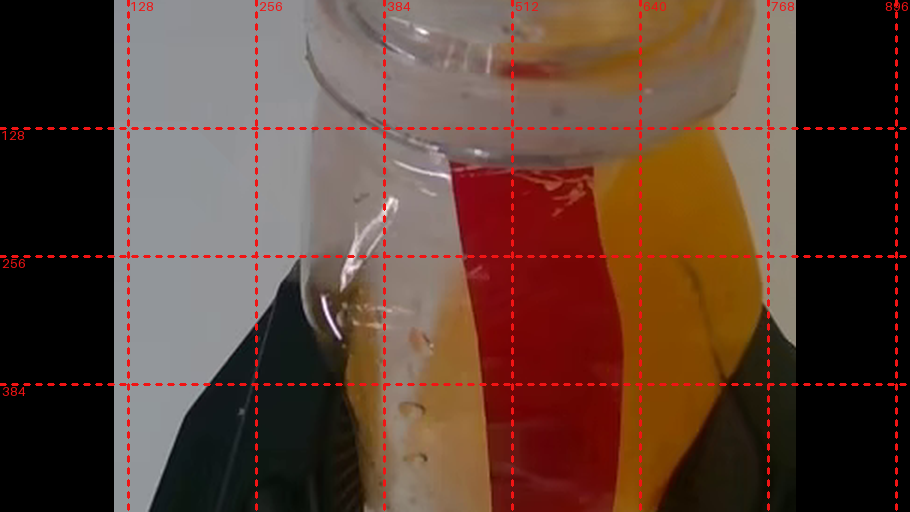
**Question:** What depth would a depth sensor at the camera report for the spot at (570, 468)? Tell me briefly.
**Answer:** I'd estimate 0.065 m.

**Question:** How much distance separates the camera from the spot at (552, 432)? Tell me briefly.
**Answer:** Maybe 0.062 m.

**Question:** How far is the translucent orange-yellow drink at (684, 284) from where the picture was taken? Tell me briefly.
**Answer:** Roughly 0.065 m.

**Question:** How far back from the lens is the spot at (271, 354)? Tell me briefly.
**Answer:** 0.068 m, roughly.

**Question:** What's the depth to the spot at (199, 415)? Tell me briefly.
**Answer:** 0.063 m or so.

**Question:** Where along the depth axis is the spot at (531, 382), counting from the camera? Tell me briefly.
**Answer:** Somewhere near 0.061 m.

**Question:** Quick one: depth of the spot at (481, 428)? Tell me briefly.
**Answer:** That's 0.063 m.

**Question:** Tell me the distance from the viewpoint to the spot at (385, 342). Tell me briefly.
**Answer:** Roughly 0.066 m.

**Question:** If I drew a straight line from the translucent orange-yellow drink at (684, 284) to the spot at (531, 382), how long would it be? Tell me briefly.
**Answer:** Somewhere around 0.016 m.

